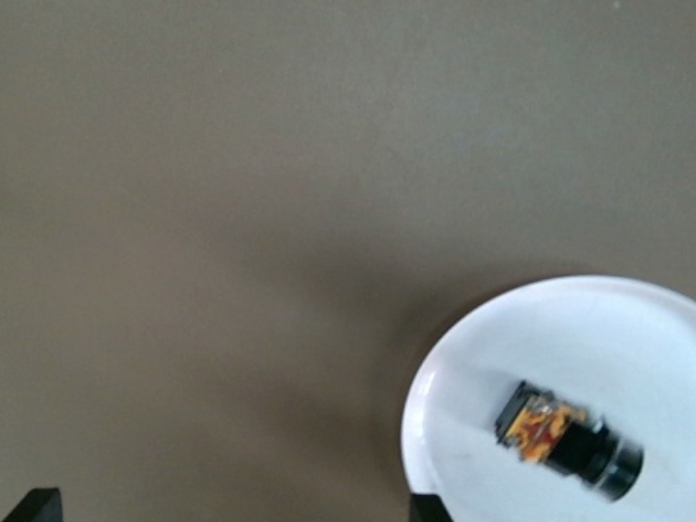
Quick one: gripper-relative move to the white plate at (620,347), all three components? 19.0 centimeters right, 1.4 centimeters up, 14.4 centimeters forward
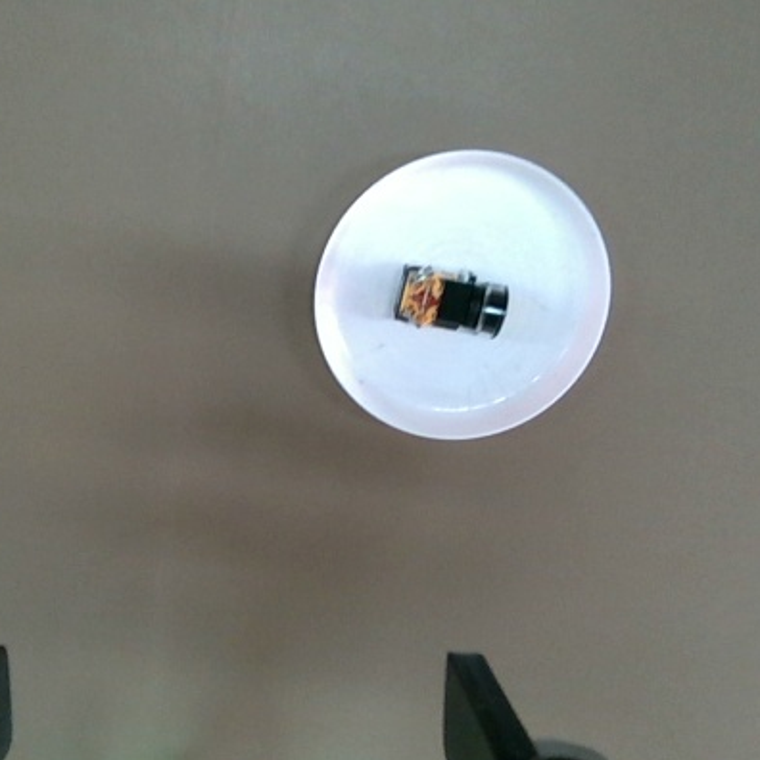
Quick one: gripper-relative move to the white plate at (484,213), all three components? 14.0 centimeters right, 14.1 centimeters up, 31.7 centimeters forward
